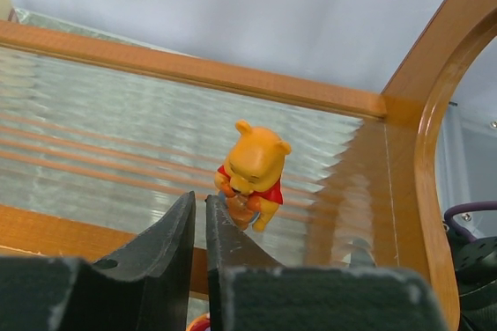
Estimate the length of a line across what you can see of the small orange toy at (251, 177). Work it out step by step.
Actual size ≈ 2.7 cm
Opposite edges: (221, 166), (280, 189)
Apparent size = sqrt((280 - 221)^2 + (189 - 166)^2) = 63 px
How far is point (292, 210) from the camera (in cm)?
34.3
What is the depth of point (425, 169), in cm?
16.6
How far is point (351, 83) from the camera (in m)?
0.47
